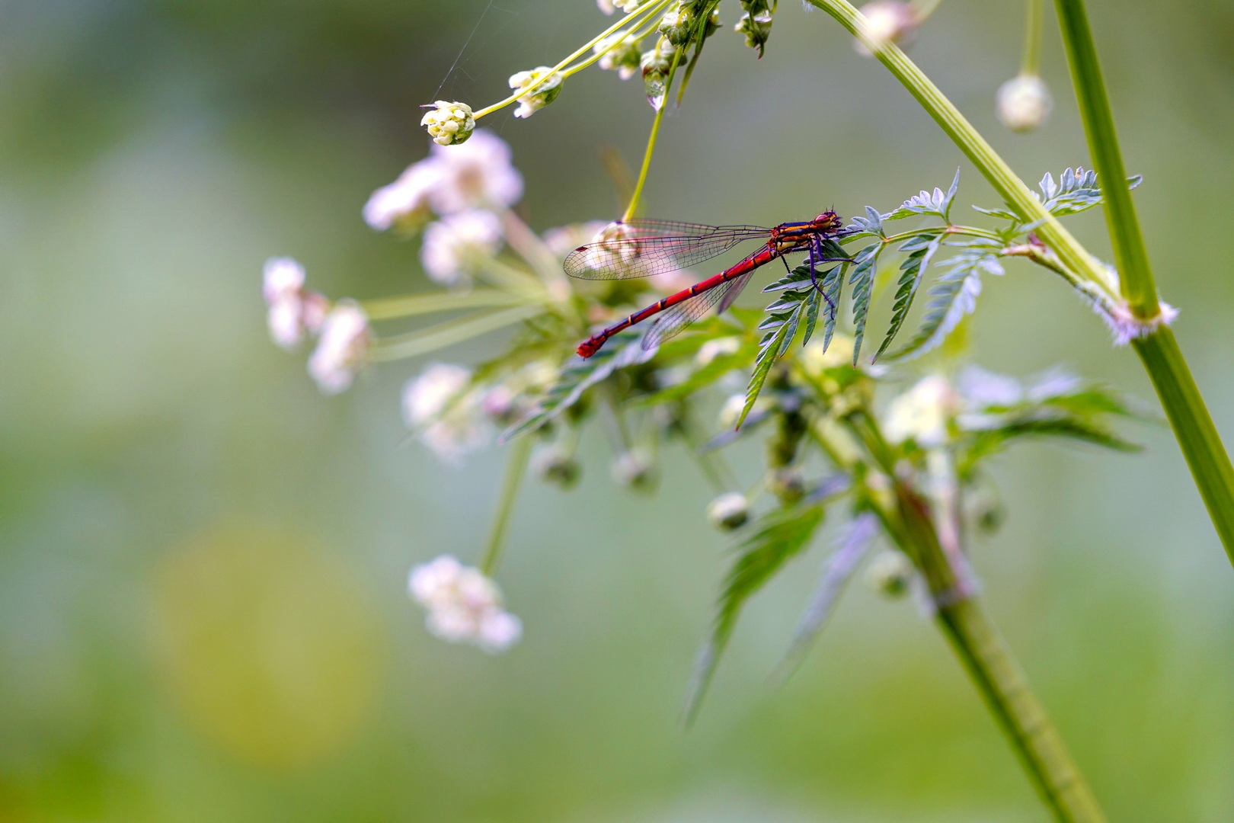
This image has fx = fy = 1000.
The white flower cluster seen at (453, 205) is roughly 0.7 inches across.
The estimate for the length of the green leaflet seen at (748, 580) is 1.1 inches.
Looking through the camera, the white flower cluster seen at (453, 205) is about 6.0 inches away.
Measured in 3D, the distance from the white flower cluster seen at (453, 205) to the green leaflet seen at (748, 580) is 2.9 inches.
